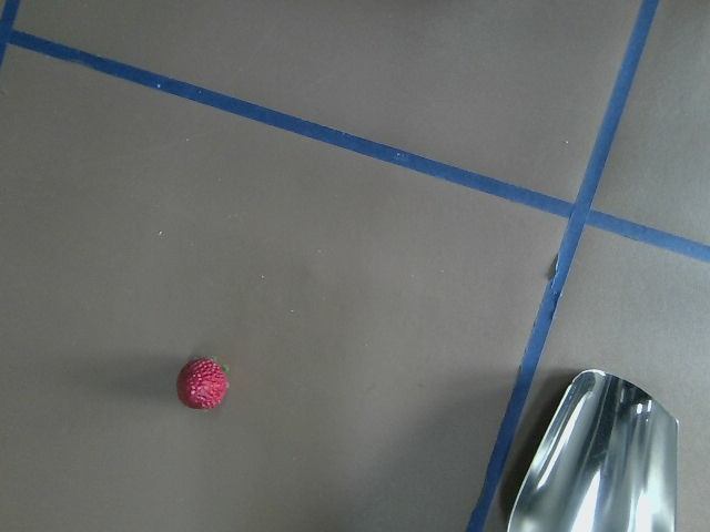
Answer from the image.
> Set the gripper width for the strawberry: how wide is it? (Unit: meters)
0.031
> What's the camera's distance to the metal scoop? (Unit: meters)
0.315
> I want to know how far the strawberry at pixel (201,385) is from the metal scoop at pixel (592,460). (Unit: meters)
0.245
